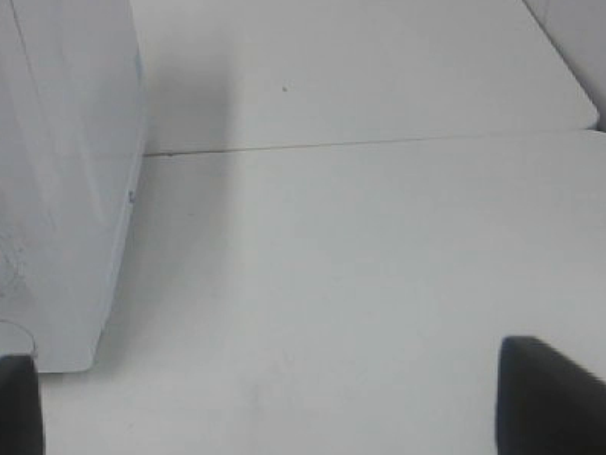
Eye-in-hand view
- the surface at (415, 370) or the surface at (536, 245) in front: the surface at (415, 370)
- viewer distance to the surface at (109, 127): 49.9 cm
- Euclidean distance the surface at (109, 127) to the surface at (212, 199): 11.7 cm
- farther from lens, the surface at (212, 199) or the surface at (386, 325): the surface at (212, 199)
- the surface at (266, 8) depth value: 84.8 cm
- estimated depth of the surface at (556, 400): 10.3 cm
